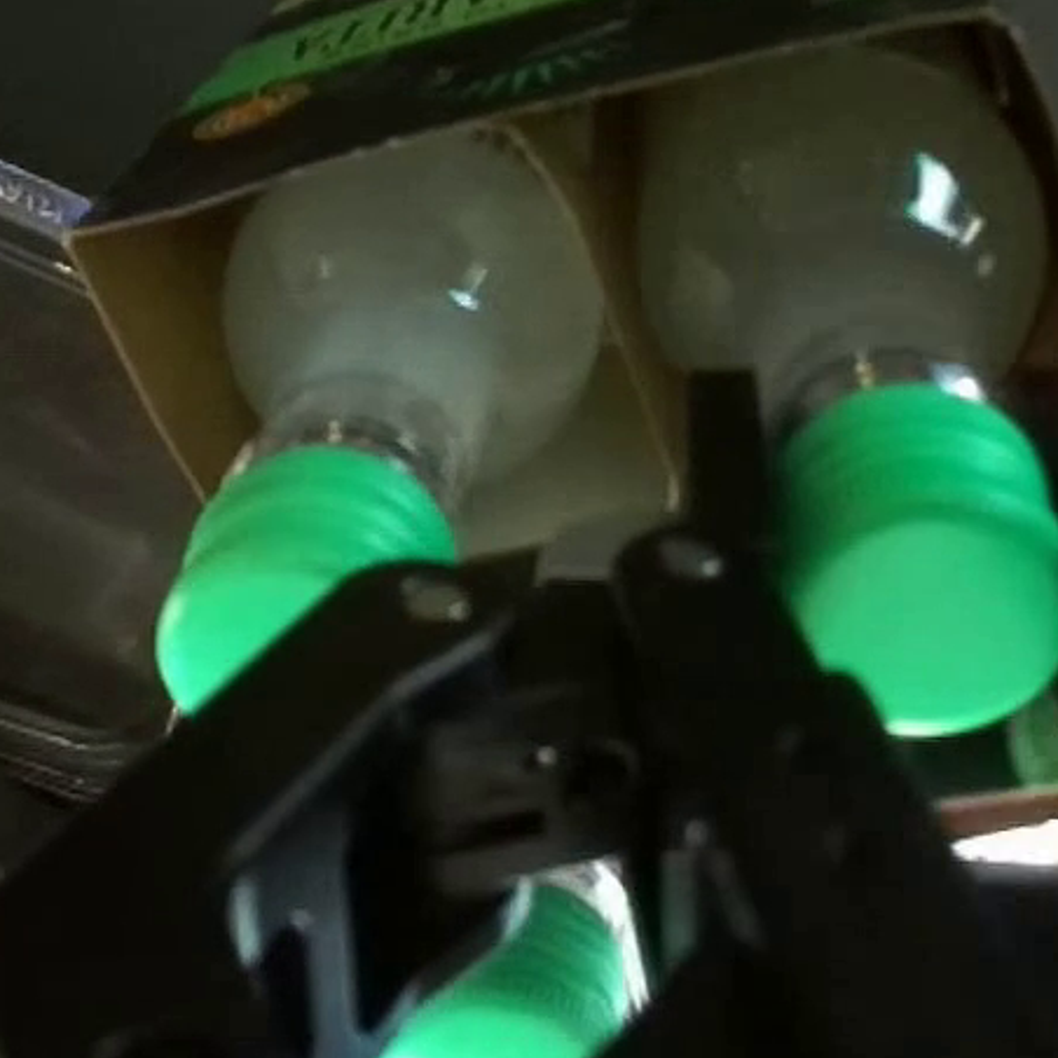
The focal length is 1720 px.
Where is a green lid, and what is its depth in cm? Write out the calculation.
Location: (925, 534)
Endpoints: (861, 391), (986, 724)
Apparent size = sqrt((986 - 861)^2 + (724 - 391)^2) = 356 px
True size ≈ 3.0 cm
Distance from the camera = focal length * true size / apparent size = 1720 * 3.0 / 356 = 14.5 cm
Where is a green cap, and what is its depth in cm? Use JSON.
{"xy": [457, 1045], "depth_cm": 16.0}
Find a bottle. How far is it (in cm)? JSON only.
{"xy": [841, 202], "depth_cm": 18.2}
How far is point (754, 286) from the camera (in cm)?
18.3
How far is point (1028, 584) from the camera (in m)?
0.139
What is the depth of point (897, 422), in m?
0.148
